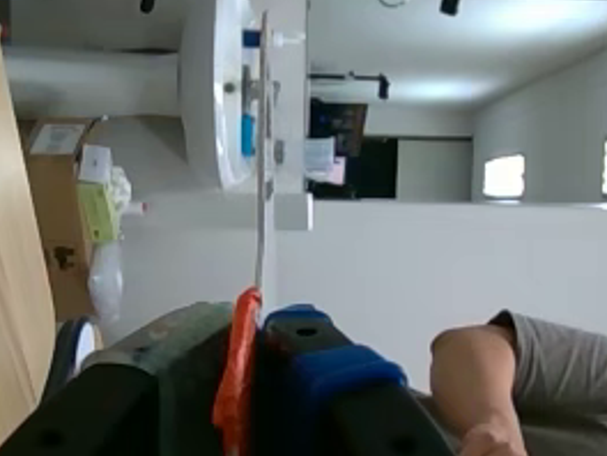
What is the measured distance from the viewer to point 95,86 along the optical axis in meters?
2.285

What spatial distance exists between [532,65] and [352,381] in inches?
103.34

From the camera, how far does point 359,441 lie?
88 mm

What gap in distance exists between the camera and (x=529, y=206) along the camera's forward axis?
2443 millimetres

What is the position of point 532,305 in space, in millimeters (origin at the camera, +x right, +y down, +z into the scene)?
(629, 213, 2444)

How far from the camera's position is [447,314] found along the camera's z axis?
2.455 metres

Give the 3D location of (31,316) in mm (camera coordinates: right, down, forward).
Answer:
(-181, 60, 603)

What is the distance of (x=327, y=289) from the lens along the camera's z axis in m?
2.456

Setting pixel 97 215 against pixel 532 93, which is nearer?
pixel 97 215

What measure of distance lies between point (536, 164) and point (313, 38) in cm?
73.6

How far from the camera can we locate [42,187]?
2.085m

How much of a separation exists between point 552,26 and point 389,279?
0.818 m

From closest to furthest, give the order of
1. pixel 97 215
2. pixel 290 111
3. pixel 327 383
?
pixel 327 383
pixel 97 215
pixel 290 111

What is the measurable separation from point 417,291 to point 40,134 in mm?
1049

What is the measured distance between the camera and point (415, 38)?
2.563m

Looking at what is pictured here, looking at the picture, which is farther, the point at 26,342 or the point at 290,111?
the point at 290,111

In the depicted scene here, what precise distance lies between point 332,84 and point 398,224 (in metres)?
0.465

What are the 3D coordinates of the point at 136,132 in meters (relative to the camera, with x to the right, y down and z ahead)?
(-0.424, -0.240, 2.354)

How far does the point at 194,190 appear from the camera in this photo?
7.699 feet

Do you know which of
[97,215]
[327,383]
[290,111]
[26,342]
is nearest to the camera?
[327,383]

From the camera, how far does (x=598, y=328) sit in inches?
95.86

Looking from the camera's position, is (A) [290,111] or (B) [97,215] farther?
(A) [290,111]

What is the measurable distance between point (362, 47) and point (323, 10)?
165mm
